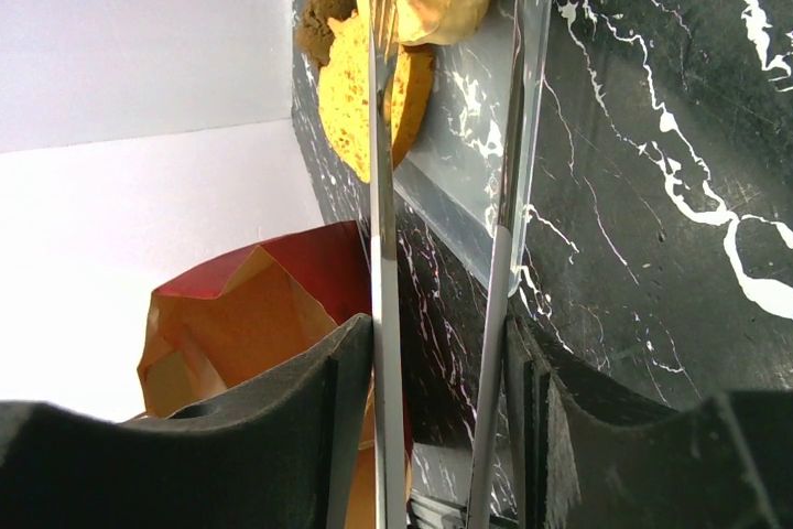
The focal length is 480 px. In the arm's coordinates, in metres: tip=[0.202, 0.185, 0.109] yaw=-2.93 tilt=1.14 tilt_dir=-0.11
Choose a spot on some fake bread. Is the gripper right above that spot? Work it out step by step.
Fake bread: at (343, 76)
Going straight down, the gripper lands at: (664, 254)
Gap right in the picture ≈ -0.263 m
Gap up in the picture ≈ 0.022 m
Picture right, in the arm's axes = (cos(yaw), sin(yaw)) = (cos(-2.93), sin(-2.93)) = (-0.978, -0.210)
Picture up, in the arm's axes = (-sin(yaw), cos(yaw)) = (0.210, -0.978)
Move = gap right × picture right + gap up × picture up = -0.263 × (-0.978, -0.210) + 0.022 × (0.210, -0.978) = (0.262, 0.034) m
New position = tip + move = (0.202, 0.185) + (0.262, 0.034) = (0.464, 0.219) m
Distance to move = √(0.262² + 0.034²) = 0.264 m
Lined up (within 0.02 m)? 0.264 ≥ 0.02, so no
